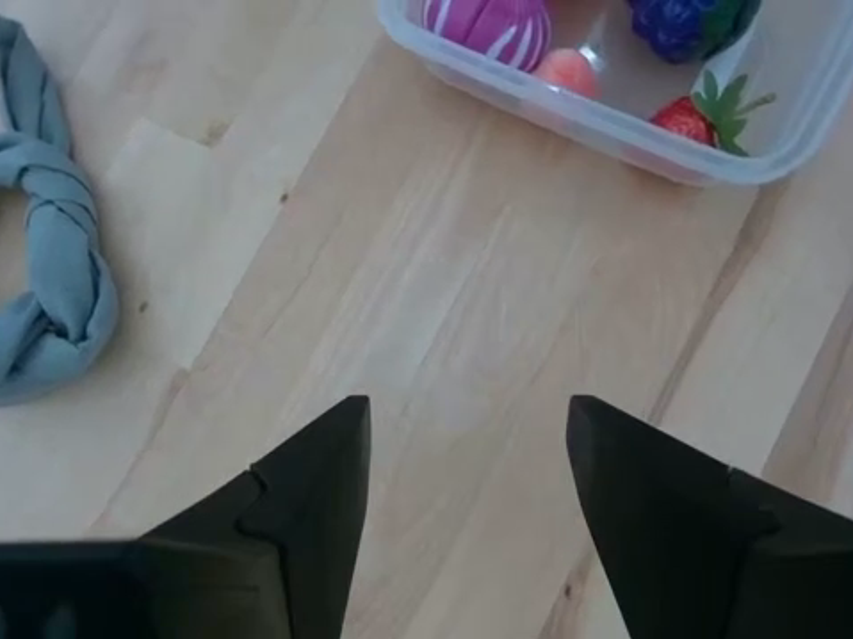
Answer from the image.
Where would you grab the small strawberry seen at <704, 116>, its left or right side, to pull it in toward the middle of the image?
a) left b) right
a
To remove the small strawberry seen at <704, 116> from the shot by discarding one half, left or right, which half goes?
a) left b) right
b
